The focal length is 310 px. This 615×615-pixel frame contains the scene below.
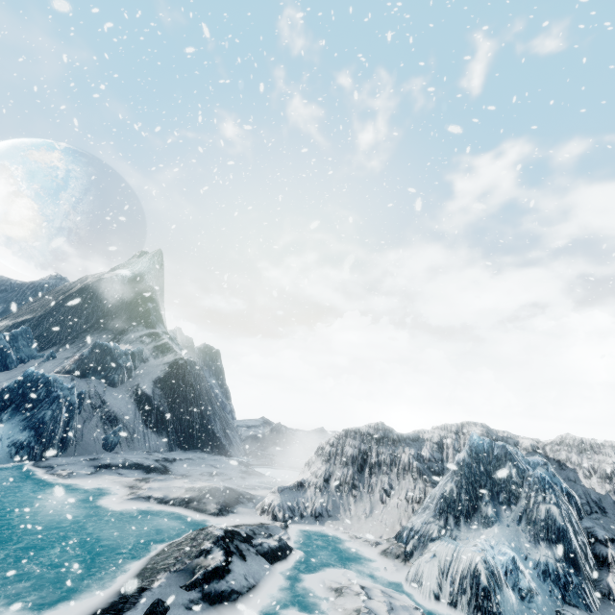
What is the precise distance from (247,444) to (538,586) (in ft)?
132

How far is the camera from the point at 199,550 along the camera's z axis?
9656mm

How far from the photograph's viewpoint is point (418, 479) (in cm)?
1742

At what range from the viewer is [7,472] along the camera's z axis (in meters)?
18.5

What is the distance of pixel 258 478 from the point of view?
977 inches

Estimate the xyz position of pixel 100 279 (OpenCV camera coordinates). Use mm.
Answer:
(-34703, -4751, 51531)

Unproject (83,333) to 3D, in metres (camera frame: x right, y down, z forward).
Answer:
(-31.81, 3.75, 43.59)

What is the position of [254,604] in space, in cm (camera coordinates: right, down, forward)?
(-146, 816, 844)

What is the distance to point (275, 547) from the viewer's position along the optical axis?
11.3m

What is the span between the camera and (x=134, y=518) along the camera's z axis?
539 inches

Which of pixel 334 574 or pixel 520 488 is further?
pixel 520 488

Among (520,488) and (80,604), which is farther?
(520,488)

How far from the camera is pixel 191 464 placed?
25859 millimetres

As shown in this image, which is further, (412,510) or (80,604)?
(412,510)

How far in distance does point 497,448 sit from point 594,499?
13.3 feet

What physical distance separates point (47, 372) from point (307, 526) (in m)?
35.3

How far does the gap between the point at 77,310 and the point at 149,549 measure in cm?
4567

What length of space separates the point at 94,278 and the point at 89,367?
28.2 metres

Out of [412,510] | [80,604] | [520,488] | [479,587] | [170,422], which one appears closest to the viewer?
[80,604]

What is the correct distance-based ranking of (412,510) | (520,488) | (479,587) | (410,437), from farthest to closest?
(410,437) → (412,510) → (520,488) → (479,587)

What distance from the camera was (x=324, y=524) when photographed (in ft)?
50.3

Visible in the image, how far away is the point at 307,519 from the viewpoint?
15469 mm

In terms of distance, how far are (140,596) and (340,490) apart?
39.3ft
